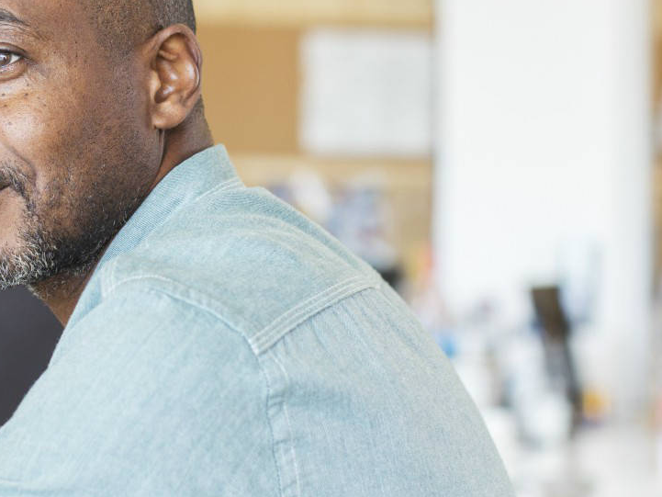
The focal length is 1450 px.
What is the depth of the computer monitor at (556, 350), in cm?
372.9
